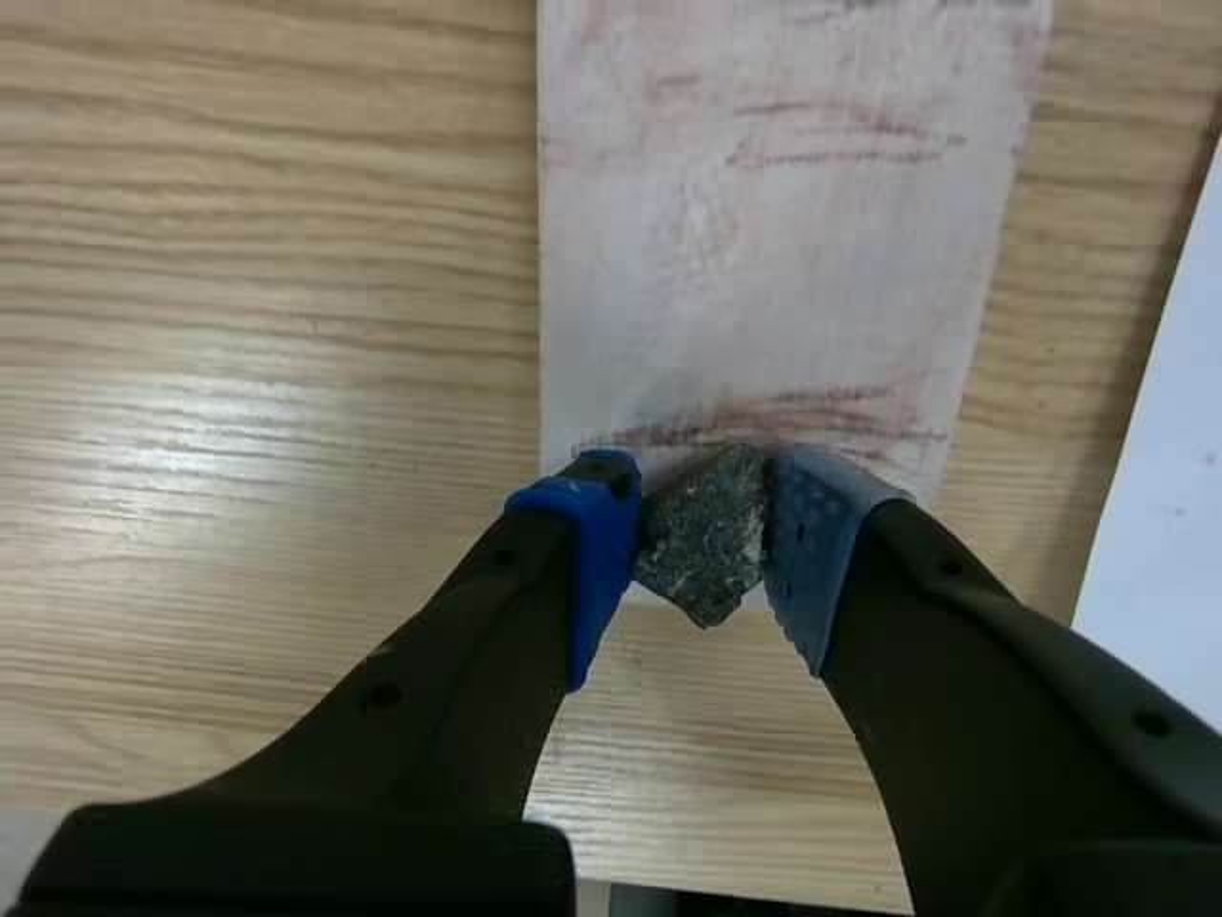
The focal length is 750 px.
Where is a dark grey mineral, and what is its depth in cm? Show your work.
Location: (701, 524)
Edges: (642, 531), (762, 538)
Span in the image = √((762 - 642)² + (538 - 531)²) = 120 px
Real span ≈ 2.1 cm
Distance from the camera = focal length × real span / span in the image = 750 × 2.1 / 120 = 13.1 cm
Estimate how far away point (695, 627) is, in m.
0.144
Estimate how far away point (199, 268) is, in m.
0.121
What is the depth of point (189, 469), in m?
0.138
